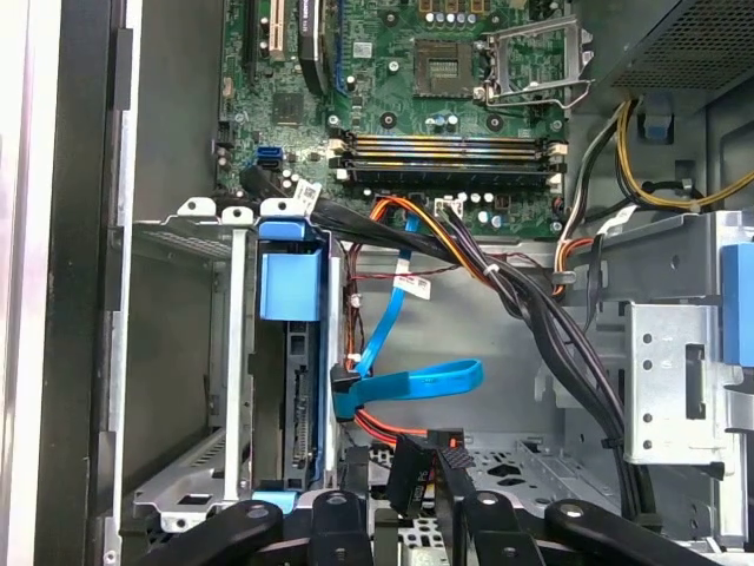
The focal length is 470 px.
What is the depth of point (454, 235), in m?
0.278
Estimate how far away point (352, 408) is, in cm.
14.0
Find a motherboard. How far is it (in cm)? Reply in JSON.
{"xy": [351, 94], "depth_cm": 32.9}
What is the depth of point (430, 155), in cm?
31.7
